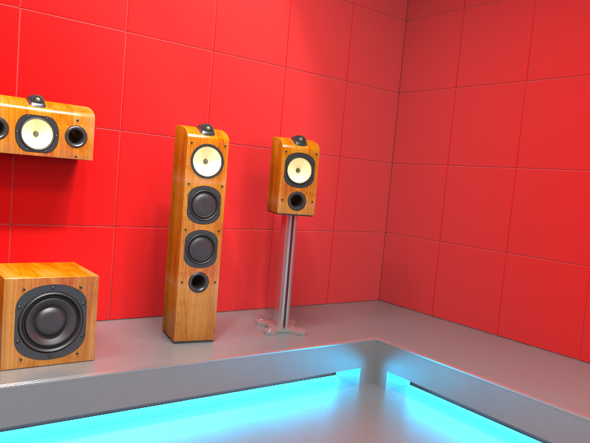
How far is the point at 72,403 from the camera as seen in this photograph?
2.23 metres

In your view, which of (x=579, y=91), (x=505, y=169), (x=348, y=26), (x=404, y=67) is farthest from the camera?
(x=404, y=67)

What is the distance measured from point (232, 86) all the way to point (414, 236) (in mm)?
1608

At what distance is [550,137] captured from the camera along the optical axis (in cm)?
327

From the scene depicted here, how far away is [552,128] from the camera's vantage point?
326 centimetres

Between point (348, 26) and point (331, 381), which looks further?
point (348, 26)

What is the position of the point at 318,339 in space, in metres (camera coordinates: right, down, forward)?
(0.13, 0.62, 3.07)

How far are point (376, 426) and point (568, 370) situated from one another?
3.41 feet

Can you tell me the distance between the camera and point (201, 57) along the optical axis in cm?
326

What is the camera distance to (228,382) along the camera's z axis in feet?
8.68

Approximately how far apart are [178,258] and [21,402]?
92cm

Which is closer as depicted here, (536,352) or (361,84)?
(536,352)

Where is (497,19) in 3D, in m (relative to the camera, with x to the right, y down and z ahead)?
(1.22, -1.22, 3.56)

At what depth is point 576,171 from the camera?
314cm

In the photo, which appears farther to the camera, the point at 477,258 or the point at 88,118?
the point at 477,258

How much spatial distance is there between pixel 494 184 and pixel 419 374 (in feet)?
4.25

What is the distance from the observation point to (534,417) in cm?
244

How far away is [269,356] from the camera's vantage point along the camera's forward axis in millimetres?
2767

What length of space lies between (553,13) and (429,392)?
7.20ft

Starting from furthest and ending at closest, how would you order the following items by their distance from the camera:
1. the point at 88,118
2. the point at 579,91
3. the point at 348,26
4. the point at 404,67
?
the point at 404,67 > the point at 348,26 > the point at 579,91 > the point at 88,118

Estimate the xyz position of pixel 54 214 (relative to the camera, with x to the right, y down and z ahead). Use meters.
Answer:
(-1.18, -0.03, 2.88)

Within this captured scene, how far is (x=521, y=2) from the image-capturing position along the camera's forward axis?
11.3 feet

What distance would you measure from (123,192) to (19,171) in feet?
1.68
